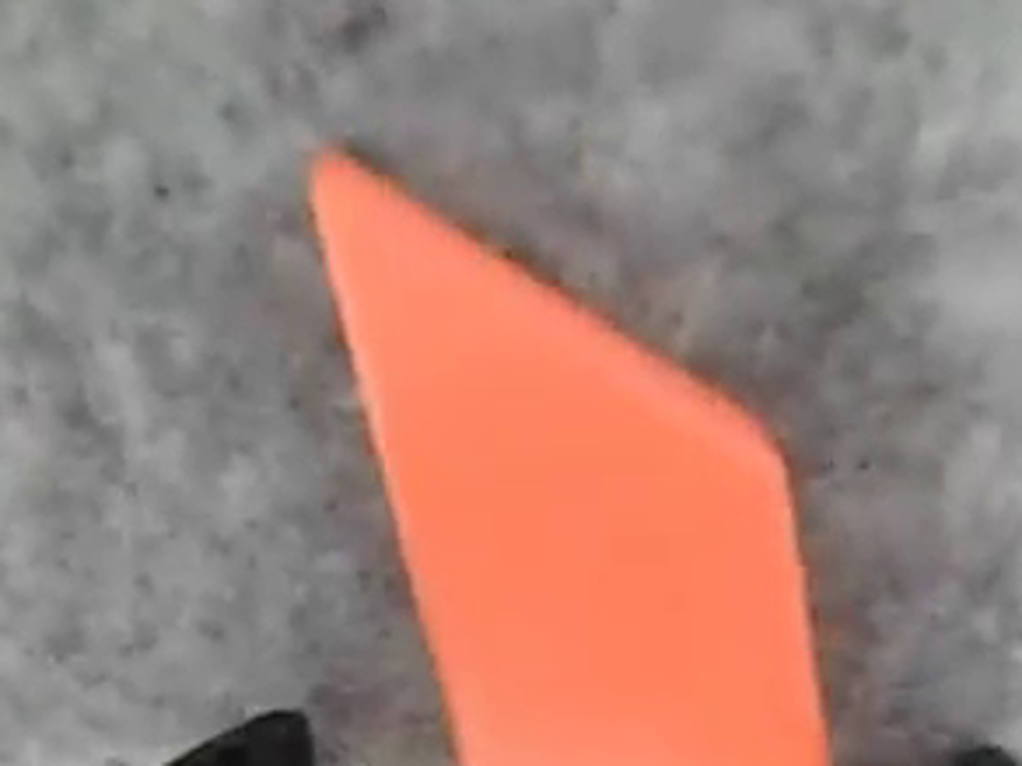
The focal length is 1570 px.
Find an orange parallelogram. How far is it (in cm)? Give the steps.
Position in the image: (596, 582)
Edge pixels: (427, 637), (795, 537)
Apparent size = √((795 - 427)² + (637 - 537)²) = 381 px
Real size ≈ 2.6 cm
Distance = focal length × real size / apparent size = 1570 × 2.6 / 381 = 10.7 cm
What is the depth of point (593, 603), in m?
0.11
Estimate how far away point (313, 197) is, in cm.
10.3
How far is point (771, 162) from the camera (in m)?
0.10
